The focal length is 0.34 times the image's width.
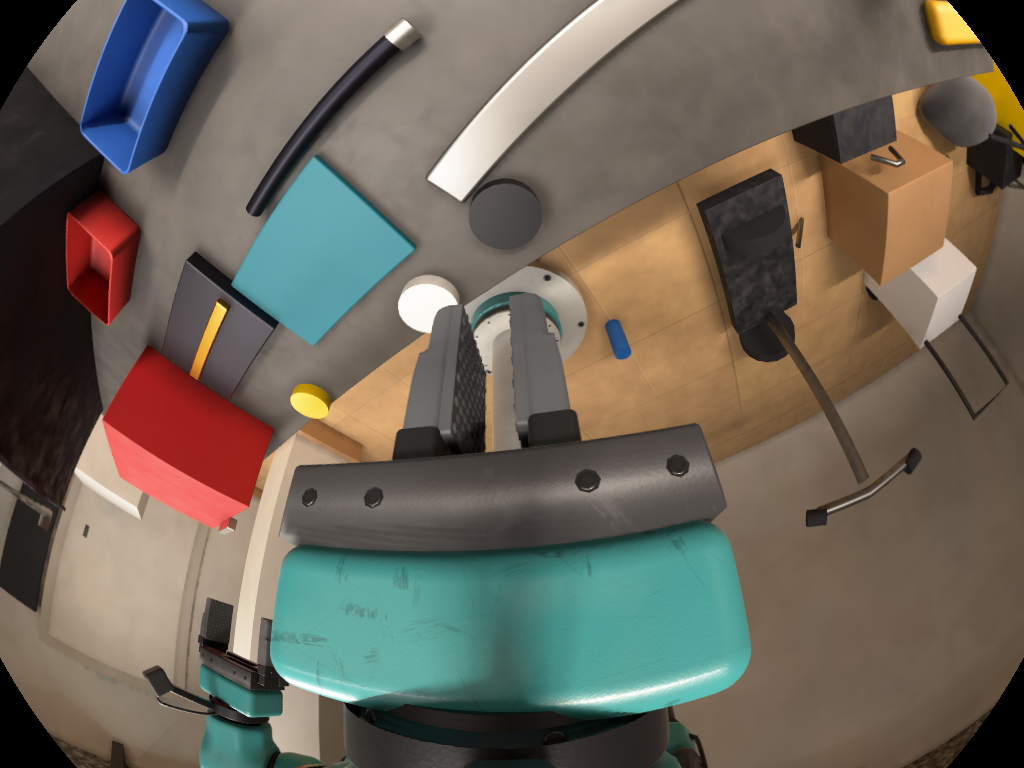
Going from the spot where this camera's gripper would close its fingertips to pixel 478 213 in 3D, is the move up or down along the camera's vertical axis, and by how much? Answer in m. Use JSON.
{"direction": "up", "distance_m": 0.101}

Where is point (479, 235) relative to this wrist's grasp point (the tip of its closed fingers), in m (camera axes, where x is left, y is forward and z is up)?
(0.018, 0.106, 0.090)

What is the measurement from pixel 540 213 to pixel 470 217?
0.05 metres

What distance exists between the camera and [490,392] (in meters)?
1.62

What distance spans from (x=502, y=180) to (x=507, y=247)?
0.05 meters

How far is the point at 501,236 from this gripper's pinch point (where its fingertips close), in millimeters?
140

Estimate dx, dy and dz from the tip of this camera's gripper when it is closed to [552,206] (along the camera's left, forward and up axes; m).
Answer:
(-0.036, 0.103, 0.113)

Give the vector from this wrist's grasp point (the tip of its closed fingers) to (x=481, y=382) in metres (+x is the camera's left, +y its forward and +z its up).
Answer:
(0.006, 0.001, -0.016)

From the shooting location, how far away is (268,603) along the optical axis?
42.77 inches

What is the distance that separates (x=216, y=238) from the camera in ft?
0.71

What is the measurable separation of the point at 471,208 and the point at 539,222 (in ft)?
0.16

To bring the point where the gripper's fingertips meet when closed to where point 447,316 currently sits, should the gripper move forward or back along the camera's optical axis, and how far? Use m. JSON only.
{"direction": "back", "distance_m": 0.019}

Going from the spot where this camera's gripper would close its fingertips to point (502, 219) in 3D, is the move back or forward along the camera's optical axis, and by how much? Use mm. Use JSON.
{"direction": "forward", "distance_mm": 97}

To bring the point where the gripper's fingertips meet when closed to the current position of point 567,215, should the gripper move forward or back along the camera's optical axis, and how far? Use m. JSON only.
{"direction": "forward", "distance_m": 0.109}

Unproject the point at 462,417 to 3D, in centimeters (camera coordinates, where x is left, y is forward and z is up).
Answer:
(1.4, 9.6, -0.9)

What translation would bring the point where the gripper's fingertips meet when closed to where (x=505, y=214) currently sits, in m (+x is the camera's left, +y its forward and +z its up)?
(-0.001, 0.094, 0.101)

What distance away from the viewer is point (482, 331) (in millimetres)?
1157

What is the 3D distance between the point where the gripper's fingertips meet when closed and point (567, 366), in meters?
1.40

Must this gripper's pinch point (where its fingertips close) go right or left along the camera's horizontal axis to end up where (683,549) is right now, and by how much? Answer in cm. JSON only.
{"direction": "right", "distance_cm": 3.5}

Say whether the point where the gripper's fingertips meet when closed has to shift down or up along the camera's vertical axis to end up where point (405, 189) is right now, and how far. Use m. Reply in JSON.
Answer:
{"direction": "up", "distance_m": 0.123}
